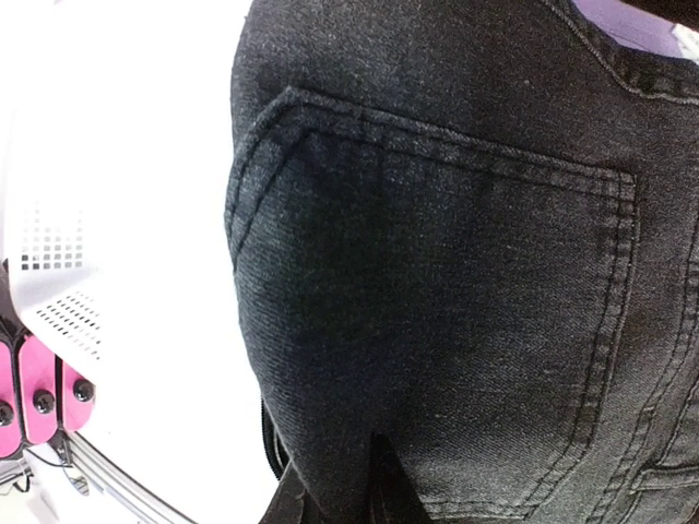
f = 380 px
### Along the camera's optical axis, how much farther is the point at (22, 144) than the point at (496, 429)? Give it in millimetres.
The additional distance from the camera to the point at (22, 144), beyond the point at (496, 429), is 173 millimetres.

